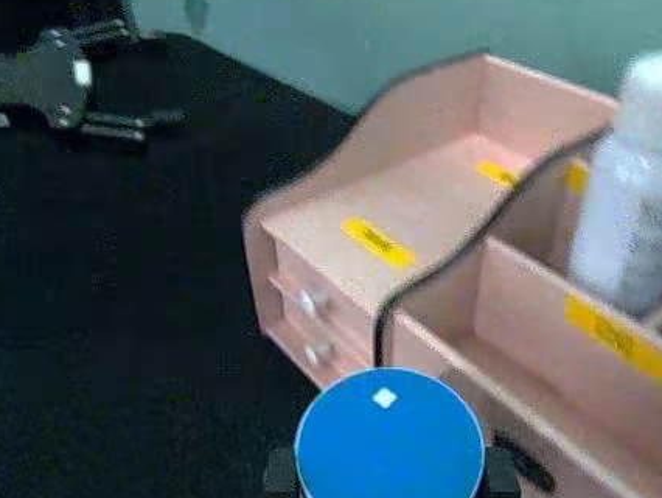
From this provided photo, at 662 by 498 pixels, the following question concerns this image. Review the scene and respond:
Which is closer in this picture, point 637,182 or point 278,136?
point 637,182

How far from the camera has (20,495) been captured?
304mm

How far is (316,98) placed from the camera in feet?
2.244

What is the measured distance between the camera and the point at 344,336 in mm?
318

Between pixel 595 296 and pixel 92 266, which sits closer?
pixel 595 296

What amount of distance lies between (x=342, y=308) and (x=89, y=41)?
25.3cm

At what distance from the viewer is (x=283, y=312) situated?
0.382 metres

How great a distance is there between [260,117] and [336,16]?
126 mm

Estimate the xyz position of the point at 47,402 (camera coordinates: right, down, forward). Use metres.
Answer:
(-0.162, 0.088, 0.352)

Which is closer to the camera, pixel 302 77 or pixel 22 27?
pixel 302 77

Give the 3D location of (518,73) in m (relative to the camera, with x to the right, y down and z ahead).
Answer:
(0.114, -0.106, 0.370)

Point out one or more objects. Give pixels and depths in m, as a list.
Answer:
- cleanser (647, 184): 0.223 m
- jar (390, 469): 0.144 m

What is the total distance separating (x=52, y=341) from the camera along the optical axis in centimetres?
39.2

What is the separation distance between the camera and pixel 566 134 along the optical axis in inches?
14.02

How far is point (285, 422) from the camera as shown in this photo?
332mm

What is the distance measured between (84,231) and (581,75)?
38.9cm

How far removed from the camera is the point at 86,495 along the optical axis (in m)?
0.303

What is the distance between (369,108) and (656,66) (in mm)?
168
